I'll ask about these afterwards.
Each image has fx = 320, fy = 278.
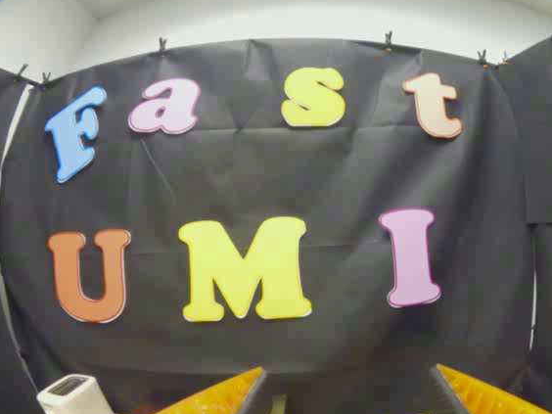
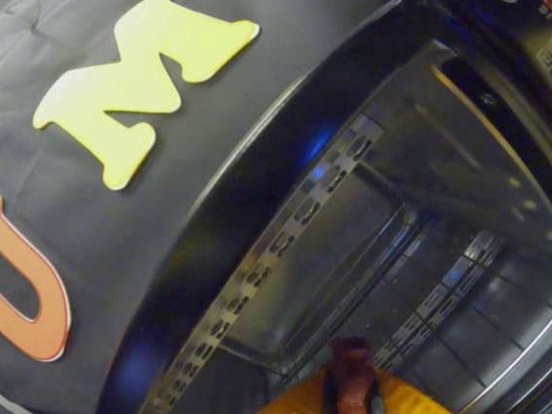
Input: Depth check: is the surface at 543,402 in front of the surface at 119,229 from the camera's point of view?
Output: Yes.
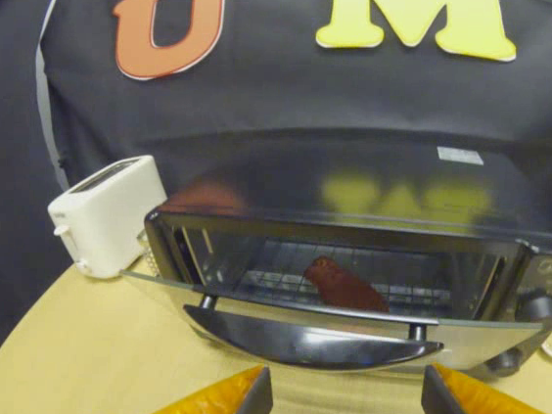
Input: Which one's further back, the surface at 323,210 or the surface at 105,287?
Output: surface at 105,287
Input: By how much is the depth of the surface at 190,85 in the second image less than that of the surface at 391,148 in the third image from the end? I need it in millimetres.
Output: 415
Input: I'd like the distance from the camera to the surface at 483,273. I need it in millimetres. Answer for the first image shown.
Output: 749
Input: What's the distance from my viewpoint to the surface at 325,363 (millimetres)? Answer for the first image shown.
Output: 738
